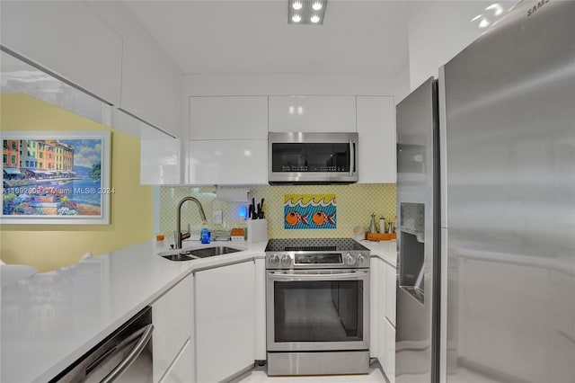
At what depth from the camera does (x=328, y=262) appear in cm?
223

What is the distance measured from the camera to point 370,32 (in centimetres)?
190

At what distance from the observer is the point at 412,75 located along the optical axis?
1.43 m

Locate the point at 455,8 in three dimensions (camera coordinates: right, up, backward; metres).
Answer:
(0.63, 0.68, -1.07)

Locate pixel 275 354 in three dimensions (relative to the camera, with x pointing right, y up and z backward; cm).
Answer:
(-9, -124, -218)

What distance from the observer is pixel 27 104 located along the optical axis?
8.06 feet

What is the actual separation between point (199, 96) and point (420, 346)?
7.77ft

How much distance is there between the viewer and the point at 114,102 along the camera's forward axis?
1378 millimetres

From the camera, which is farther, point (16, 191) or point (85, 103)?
point (16, 191)

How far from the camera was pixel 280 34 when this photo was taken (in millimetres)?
1910

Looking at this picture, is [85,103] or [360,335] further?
[360,335]

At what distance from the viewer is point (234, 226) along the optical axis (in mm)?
2814

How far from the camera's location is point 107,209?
2.72 meters

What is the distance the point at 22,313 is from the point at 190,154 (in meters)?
1.66

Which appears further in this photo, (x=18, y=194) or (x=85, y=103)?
(x=18, y=194)

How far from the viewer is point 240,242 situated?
2.60 m

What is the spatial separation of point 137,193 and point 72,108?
1.47 m

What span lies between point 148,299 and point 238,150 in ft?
5.05

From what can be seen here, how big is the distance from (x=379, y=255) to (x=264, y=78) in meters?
1.76

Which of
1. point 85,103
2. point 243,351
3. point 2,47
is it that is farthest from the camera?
point 243,351

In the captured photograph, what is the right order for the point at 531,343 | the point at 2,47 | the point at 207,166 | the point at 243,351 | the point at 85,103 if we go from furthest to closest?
the point at 207,166 → the point at 243,351 → the point at 85,103 → the point at 2,47 → the point at 531,343

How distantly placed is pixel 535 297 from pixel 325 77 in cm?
228

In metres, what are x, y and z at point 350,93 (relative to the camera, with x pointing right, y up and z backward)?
(0.56, 0.86, -2.52)
